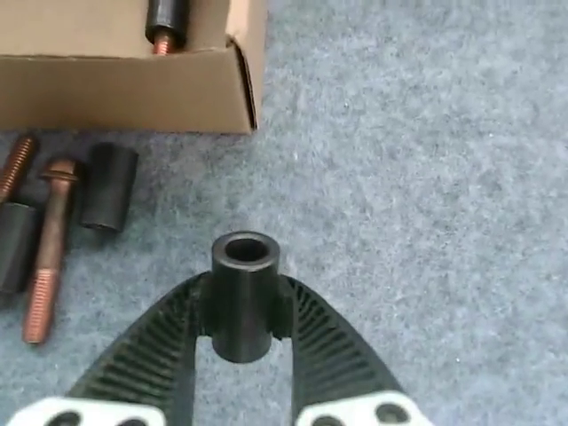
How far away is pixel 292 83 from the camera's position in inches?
7.51

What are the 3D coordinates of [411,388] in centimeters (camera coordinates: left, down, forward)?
(-4.8, 7.0, 16.1)

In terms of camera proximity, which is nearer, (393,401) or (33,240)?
(393,401)

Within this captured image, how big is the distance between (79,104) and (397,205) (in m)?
0.137

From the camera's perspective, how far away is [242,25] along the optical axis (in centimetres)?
12.3

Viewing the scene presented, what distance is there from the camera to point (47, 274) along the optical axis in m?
0.165

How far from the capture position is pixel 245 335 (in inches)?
4.55

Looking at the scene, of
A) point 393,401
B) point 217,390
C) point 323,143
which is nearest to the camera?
point 393,401

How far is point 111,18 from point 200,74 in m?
0.109

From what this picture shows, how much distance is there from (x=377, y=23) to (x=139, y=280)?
6.47 inches

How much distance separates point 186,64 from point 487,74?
141 mm

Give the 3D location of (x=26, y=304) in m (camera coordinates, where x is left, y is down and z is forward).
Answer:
(0.112, 0.039, 0.169)

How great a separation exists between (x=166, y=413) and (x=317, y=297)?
51mm

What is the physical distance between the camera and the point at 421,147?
182mm

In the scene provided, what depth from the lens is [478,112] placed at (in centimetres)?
18.6

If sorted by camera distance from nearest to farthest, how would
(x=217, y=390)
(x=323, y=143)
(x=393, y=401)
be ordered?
(x=393, y=401) < (x=217, y=390) < (x=323, y=143)

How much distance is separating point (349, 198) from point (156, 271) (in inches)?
3.52

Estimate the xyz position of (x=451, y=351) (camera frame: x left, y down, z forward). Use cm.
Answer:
(-6.5, 5.6, 16.4)

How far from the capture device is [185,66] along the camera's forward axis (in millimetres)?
130

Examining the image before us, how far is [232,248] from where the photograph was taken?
11.7 cm

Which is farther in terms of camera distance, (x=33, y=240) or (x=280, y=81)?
(x=280, y=81)

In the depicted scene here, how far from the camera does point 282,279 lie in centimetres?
12.2
